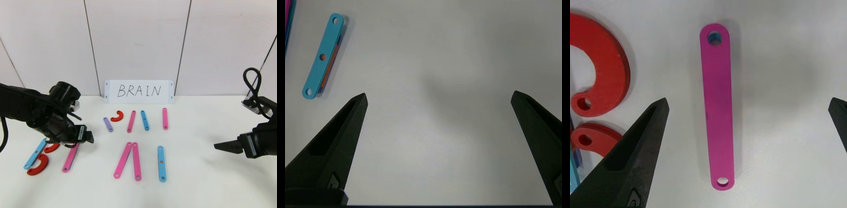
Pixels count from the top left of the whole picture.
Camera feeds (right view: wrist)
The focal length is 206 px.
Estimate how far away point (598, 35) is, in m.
0.133
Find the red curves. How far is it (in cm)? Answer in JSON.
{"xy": [600, 67], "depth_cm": 13.9}
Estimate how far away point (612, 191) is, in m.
0.066
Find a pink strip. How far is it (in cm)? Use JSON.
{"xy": [718, 105], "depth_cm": 15.1}
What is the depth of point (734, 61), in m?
0.150
